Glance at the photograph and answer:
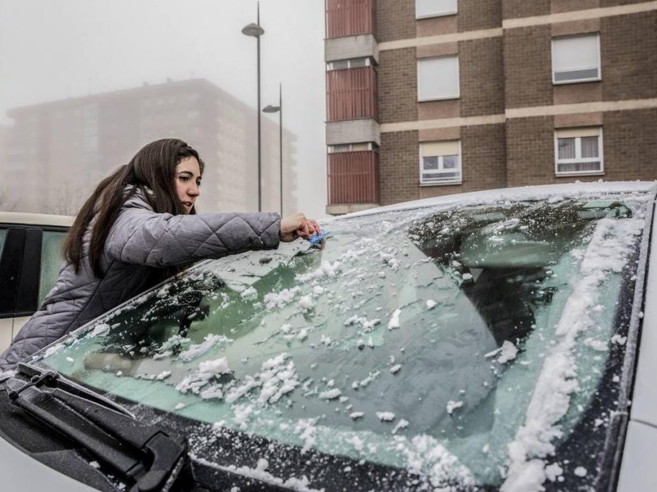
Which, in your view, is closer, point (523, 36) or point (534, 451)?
point (534, 451)

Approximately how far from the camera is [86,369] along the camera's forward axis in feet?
4.19

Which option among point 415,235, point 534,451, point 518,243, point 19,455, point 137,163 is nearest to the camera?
point 534,451

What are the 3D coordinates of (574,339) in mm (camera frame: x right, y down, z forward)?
(397, 151, 845)

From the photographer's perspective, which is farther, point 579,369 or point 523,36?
point 523,36

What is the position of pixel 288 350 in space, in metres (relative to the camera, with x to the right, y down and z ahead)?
(-0.09, 0.23, 1.10)

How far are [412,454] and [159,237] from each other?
3.60ft

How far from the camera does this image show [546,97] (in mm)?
15321

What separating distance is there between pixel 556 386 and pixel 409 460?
245 millimetres

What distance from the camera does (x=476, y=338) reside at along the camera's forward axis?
37.6 inches

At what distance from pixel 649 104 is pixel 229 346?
55.7 ft

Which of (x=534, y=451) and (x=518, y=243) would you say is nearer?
(x=534, y=451)

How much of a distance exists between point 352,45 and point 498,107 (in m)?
5.10

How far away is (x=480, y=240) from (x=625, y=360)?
55 cm

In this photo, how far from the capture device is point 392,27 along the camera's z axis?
1725cm

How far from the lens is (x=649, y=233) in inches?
43.1

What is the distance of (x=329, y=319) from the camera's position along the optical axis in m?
1.18

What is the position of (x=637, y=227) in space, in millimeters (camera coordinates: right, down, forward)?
(665, -40, 1131)

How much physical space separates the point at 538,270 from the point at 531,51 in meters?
16.4

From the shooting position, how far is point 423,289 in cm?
119

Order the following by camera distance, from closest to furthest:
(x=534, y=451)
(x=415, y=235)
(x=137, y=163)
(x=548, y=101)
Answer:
(x=534, y=451) → (x=415, y=235) → (x=137, y=163) → (x=548, y=101)

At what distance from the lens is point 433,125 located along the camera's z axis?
54.6 feet

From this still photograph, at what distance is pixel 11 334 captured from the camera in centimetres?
268
